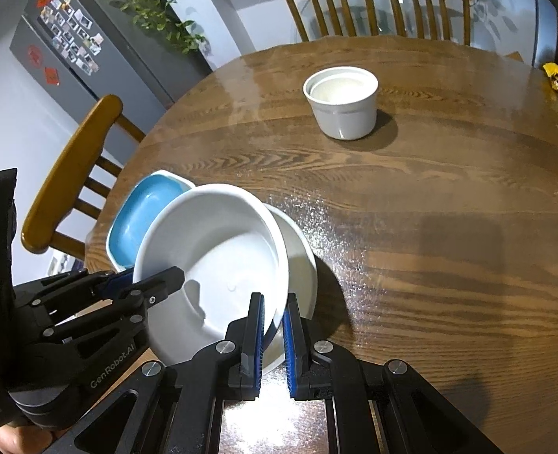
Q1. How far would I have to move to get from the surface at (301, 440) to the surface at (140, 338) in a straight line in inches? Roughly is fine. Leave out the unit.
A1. 6

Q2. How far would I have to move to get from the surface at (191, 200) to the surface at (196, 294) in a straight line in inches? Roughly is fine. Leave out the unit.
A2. 3

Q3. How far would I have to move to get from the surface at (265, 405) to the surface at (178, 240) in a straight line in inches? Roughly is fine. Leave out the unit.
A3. 6

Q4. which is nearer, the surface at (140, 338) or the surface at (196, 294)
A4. surface at (140, 338)

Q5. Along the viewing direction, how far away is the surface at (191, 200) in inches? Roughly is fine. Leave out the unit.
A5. 6

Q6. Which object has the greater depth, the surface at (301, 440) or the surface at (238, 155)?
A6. surface at (238, 155)

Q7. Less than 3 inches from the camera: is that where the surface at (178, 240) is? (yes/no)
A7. No

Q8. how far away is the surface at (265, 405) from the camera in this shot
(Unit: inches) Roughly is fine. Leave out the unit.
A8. 6

